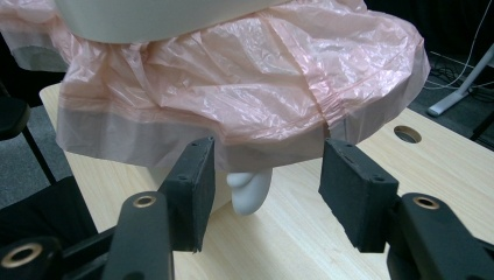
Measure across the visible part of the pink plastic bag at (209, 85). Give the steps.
Actual size ≈ 18.2 cm
Opposite edges: (61, 85), (422, 85)
Size in the image = 422 - 61 = 361 px
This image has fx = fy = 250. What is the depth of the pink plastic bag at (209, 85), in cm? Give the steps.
Depth = focal length * actual size / size in the image = 250 * 18.2 / 361 = 12.6 cm
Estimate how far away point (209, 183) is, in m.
0.085
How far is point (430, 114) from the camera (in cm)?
157.8
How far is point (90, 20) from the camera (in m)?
0.104
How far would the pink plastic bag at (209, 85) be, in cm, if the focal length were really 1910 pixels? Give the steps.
Depth = focal length * actual size / size in the image = 1910 * 18.2 / 361 = 96.3 cm
